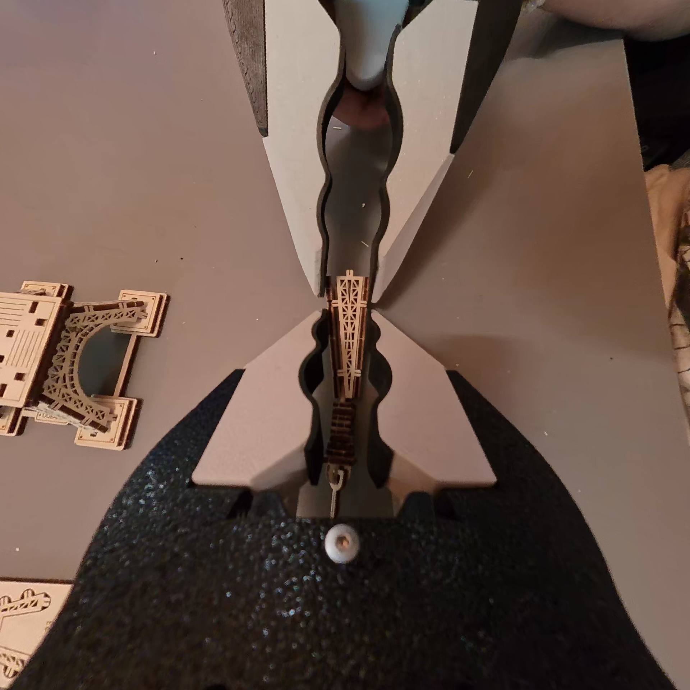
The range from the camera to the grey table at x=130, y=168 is 18.8 centimetres.
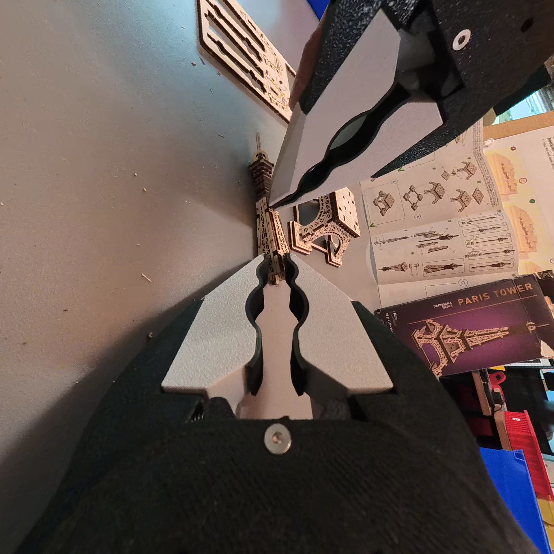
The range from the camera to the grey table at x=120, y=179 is 10.6 centimetres.
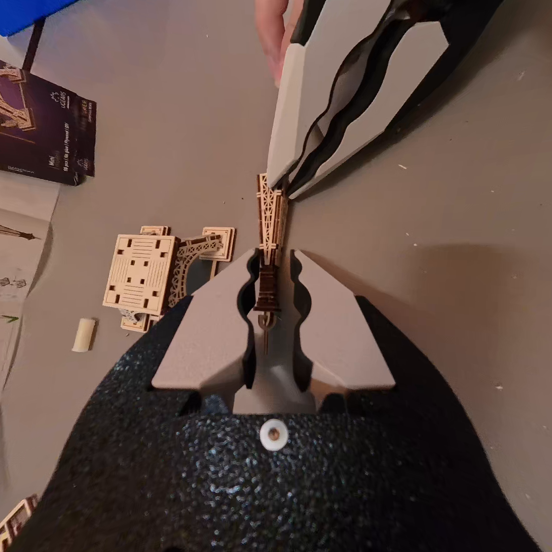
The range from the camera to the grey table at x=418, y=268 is 13.3 centimetres.
